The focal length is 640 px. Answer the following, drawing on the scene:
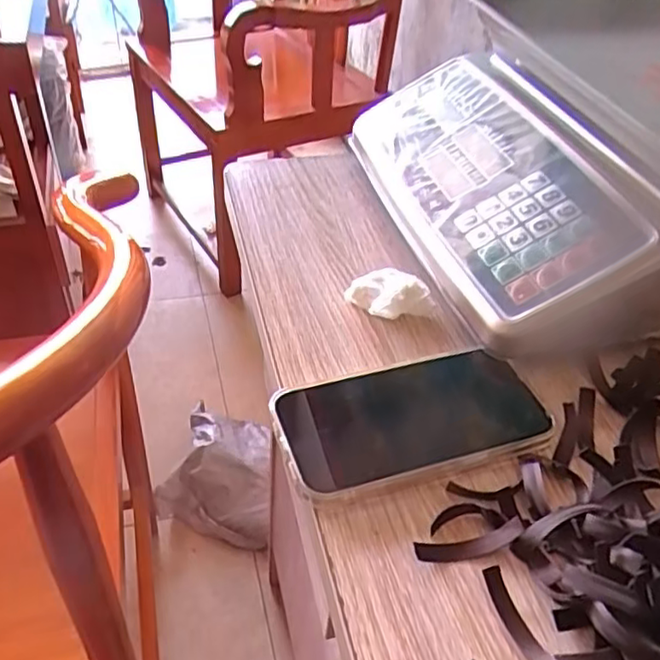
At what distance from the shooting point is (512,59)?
550mm

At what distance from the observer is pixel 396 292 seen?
41.4 cm

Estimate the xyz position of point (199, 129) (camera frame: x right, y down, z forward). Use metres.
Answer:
(-0.266, -0.408, 1.306)

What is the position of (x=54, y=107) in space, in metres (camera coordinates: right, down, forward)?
(-0.716, -0.577, 1.669)

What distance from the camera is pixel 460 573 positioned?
300mm

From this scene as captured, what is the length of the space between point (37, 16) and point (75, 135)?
1.167 feet

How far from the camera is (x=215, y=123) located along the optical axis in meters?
1.339

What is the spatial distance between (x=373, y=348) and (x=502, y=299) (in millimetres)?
86

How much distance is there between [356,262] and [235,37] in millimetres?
992

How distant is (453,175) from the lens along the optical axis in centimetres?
47.4

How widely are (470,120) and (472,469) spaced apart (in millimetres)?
291

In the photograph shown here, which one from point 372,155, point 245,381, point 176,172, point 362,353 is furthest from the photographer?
point 176,172

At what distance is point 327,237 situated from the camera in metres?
0.498

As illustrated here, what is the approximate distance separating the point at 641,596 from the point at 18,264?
111.9 centimetres

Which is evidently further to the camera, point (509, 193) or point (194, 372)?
point (194, 372)

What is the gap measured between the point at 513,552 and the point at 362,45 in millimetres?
1831

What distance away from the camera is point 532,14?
57.2 cm

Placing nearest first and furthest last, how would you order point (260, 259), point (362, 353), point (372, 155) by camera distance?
point (362, 353) < point (260, 259) < point (372, 155)

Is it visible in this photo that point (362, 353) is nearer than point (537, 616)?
No

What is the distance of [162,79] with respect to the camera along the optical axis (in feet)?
4.859

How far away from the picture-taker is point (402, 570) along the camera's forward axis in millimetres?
298

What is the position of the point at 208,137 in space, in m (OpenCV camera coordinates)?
(-0.250, -0.396, 1.324)

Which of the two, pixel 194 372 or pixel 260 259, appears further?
pixel 194 372
